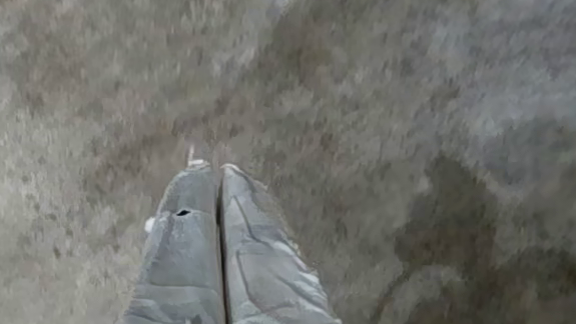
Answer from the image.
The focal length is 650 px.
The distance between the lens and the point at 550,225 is 618 millimeters.
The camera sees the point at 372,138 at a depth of 598 millimeters.
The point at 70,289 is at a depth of 542 millimeters.
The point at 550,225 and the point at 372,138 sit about 172 millimeters from each other.
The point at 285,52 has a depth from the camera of 592 millimeters.
